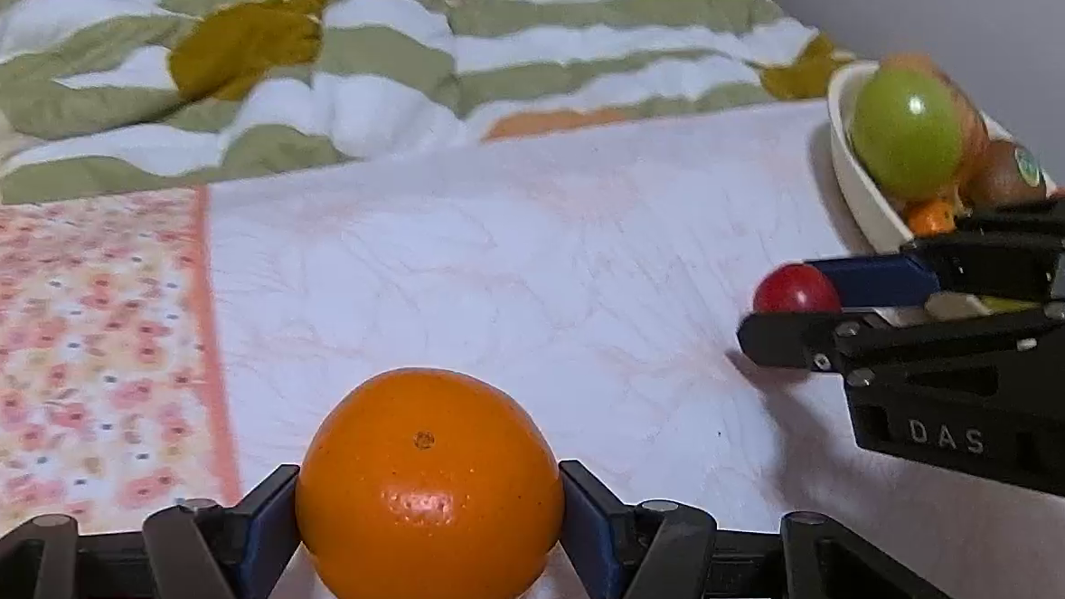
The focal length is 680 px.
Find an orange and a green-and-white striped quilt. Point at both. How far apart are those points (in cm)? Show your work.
Orange: pixel (428, 488), depth ≈ 12.1 cm
Green-and-white striped quilt: pixel (132, 31), depth ≈ 58.8 cm
Gap across the image ≈ 44.3 cm
Depth gap = 58.8 - 12.1 = 46.7 cm
Total distance = √(gap across the image² + depth gap²) = √(44.3² + 46.7²) = 64.4 cm
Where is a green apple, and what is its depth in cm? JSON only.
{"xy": [906, 128], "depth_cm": 21.2}
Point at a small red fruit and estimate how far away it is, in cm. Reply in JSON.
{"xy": [795, 288], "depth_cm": 19.9}
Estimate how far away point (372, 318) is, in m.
0.217
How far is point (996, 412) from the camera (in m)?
0.100
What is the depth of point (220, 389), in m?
0.198
